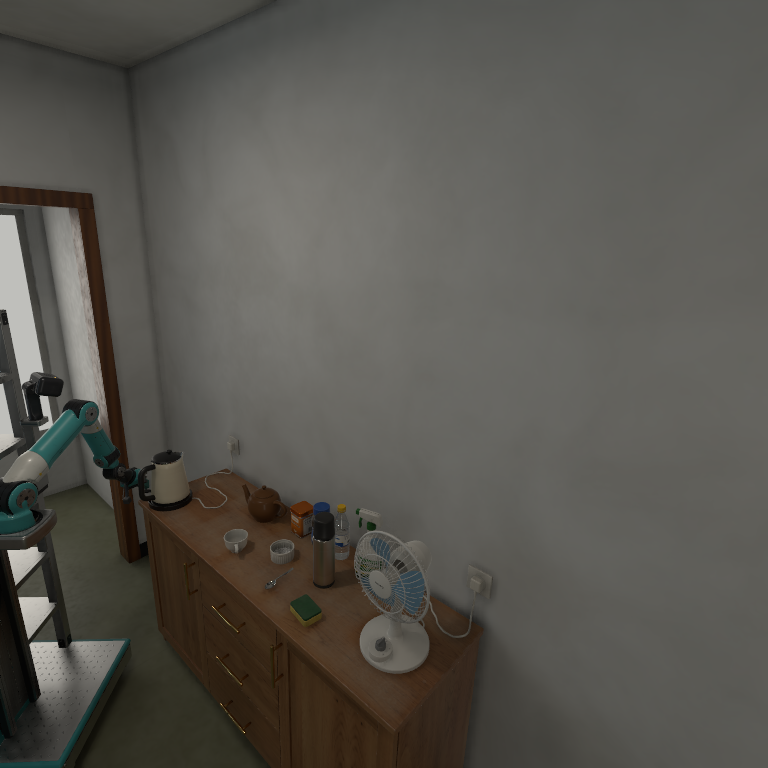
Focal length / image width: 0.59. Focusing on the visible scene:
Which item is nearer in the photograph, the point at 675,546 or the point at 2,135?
the point at 675,546

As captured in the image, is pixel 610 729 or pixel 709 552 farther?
pixel 610 729

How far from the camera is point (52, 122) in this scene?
2115 mm

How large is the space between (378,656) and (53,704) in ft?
4.900

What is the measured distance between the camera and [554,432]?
1.212 meters

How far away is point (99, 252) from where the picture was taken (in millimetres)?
2358

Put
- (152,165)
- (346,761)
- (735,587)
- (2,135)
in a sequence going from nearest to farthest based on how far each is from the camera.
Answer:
(735,587) → (346,761) → (2,135) → (152,165)

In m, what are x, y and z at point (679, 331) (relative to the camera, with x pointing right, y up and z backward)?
(0.621, 0.110, -0.984)

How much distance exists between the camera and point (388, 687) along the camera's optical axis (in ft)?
4.179

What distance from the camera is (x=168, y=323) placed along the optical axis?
2.551 m

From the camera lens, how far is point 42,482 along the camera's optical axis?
1813mm

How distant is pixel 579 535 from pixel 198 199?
2022mm

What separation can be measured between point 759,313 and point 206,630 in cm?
208.0

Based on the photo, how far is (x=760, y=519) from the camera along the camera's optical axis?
0.956m

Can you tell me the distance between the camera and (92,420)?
1.749m

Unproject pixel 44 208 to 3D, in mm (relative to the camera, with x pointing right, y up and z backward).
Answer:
(-2229, 1152, -3076)

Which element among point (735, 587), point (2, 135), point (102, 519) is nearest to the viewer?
point (735, 587)

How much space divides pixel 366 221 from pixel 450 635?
1317 mm

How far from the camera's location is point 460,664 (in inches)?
56.12

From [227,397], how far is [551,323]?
1.647 m

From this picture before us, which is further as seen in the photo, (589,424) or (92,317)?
(92,317)

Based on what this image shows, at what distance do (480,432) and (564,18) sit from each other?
99.9cm

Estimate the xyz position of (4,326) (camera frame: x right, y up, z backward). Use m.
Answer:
(-1.367, 0.207, -1.687)
